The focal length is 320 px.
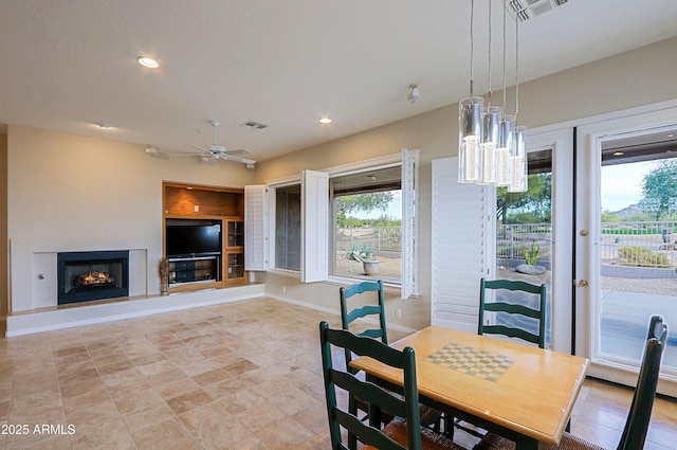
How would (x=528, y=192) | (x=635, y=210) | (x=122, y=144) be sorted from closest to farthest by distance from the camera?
(x=635, y=210), (x=528, y=192), (x=122, y=144)

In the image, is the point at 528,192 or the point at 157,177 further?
the point at 157,177

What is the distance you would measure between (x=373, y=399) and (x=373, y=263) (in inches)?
166

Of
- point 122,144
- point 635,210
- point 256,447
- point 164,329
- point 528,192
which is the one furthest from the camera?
point 122,144

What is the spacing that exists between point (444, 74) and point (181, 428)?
3.85 metres

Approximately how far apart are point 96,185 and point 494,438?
645 cm

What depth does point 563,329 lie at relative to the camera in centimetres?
319

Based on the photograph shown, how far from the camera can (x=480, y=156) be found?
1727mm

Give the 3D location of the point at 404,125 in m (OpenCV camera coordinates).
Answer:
(0.93, -1.40, 4.54)

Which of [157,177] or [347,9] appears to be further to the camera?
[157,177]

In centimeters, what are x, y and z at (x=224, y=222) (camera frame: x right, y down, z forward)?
(-252, -5, 714)

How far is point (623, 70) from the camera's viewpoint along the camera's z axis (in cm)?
287

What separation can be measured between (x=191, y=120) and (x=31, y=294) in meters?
3.65

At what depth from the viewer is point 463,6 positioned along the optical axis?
225 cm

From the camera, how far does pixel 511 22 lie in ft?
7.97

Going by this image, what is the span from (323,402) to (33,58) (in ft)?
13.1

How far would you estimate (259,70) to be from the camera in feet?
10.3

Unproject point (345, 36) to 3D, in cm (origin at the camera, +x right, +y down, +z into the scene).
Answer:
(6, -152, 260)

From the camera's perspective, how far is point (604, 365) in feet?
9.78

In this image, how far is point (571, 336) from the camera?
3146mm

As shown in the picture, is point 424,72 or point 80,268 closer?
point 424,72

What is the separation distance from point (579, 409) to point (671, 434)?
0.52 metres

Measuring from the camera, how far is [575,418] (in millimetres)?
2477
